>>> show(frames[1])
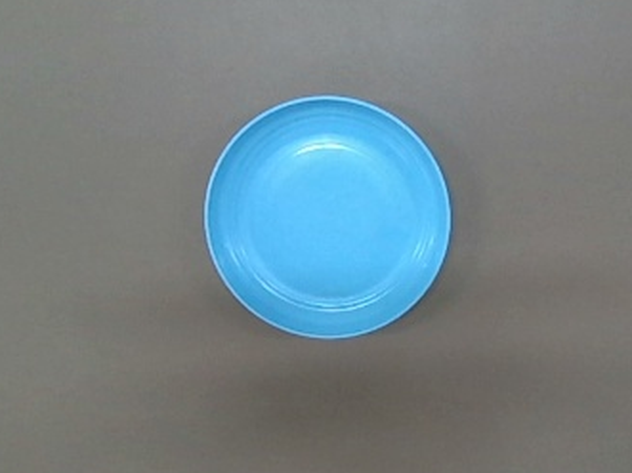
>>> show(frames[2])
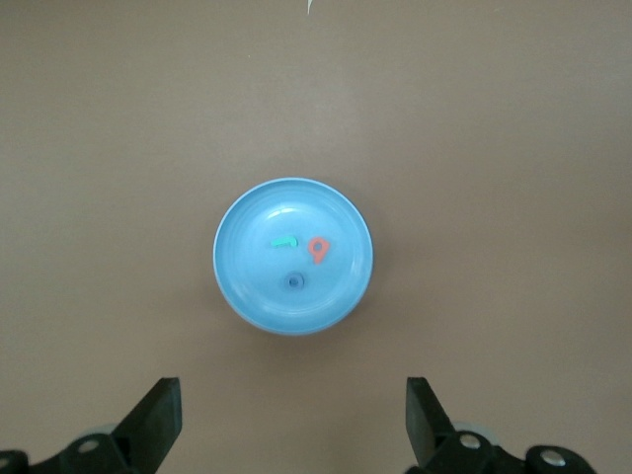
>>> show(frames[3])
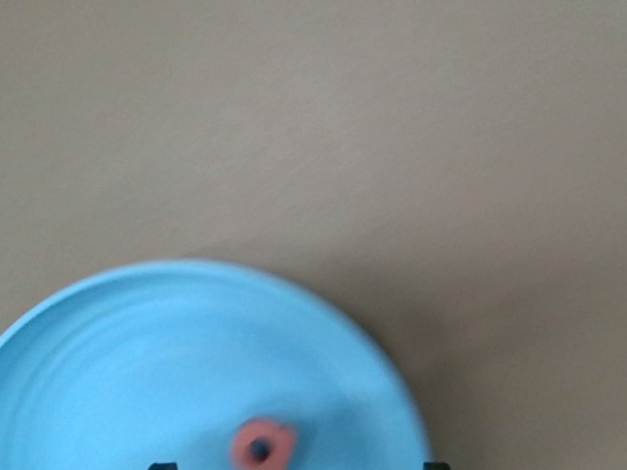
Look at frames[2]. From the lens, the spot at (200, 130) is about 47.2 centimetres away.
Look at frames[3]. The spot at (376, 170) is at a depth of 23.1 centimetres.
